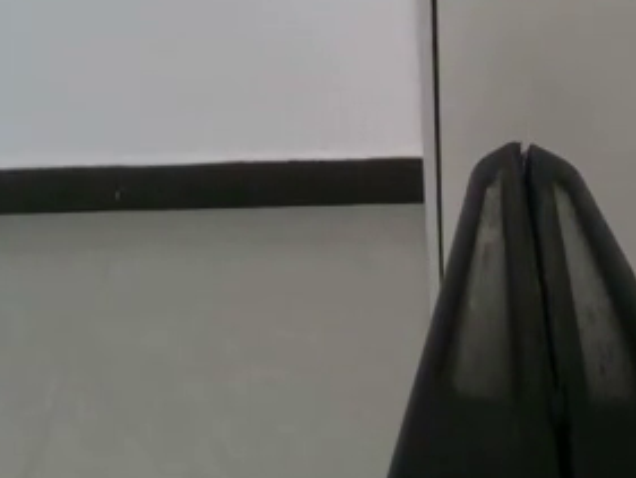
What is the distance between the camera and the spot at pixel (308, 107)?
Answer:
82.1 centimeters
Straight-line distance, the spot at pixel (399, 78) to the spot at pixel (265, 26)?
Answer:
14.4 centimeters
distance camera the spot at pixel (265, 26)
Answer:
75.4 centimeters
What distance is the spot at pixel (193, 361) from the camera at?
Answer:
80.6 centimeters
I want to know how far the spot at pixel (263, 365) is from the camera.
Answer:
78.8 centimeters
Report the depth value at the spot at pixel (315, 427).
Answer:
73.8 centimeters
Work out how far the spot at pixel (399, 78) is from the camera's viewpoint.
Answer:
77.8 centimeters
